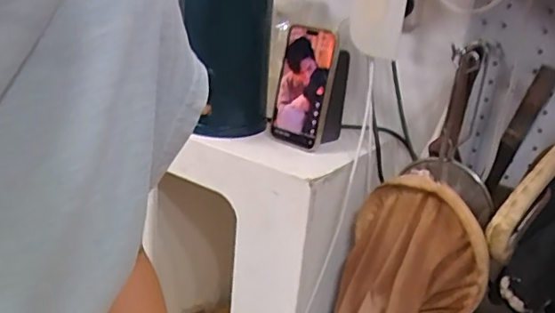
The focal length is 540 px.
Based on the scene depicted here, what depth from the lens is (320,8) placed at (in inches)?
34.87

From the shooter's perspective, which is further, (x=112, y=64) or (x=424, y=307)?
(x=424, y=307)

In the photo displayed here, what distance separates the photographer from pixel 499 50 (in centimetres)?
74.1

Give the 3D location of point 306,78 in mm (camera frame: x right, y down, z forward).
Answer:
(40, -107, 737)

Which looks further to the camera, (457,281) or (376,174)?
(376,174)

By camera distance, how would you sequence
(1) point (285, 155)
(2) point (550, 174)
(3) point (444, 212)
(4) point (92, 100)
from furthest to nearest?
1. (1) point (285, 155)
2. (3) point (444, 212)
3. (2) point (550, 174)
4. (4) point (92, 100)

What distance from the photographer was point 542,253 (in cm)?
57.2

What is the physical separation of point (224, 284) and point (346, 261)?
17.8cm

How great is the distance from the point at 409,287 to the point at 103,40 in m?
0.554

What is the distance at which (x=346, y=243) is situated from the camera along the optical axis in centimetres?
79.5

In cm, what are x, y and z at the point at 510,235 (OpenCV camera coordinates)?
(26.3, 8.9, 60.6)

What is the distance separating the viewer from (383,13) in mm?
669

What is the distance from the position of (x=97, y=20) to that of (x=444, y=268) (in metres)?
0.554

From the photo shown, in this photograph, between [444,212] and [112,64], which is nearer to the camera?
[112,64]

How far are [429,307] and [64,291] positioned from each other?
0.551 metres

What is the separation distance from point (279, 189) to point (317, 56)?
18.9 centimetres

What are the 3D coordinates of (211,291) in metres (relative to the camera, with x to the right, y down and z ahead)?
(-0.093, 0.190, 0.758)

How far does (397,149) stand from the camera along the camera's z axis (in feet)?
2.883

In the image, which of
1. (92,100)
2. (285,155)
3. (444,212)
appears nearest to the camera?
(92,100)

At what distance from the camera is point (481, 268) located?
2.035 ft

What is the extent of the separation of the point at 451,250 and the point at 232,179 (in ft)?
0.960

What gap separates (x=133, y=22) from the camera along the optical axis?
0.238 meters

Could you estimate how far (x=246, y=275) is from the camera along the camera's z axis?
29.76 inches
